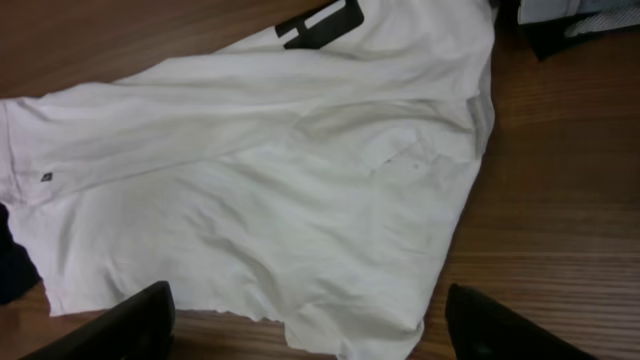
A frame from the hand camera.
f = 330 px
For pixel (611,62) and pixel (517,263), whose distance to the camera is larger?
pixel (517,263)
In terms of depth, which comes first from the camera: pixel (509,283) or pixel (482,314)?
pixel (482,314)
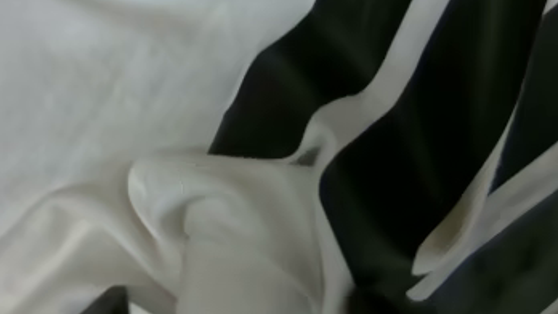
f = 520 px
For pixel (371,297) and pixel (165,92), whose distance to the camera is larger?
pixel (165,92)
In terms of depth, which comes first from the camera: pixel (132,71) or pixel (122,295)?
pixel (122,295)
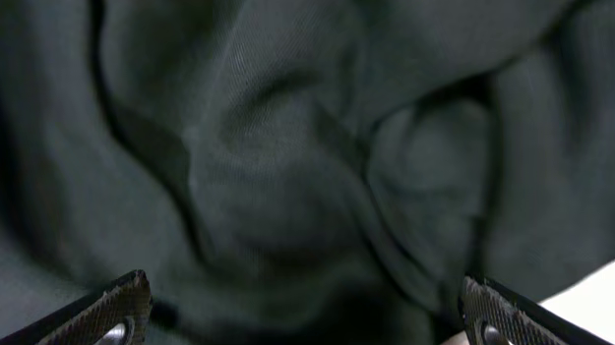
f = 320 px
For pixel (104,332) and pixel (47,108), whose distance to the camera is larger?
pixel (47,108)
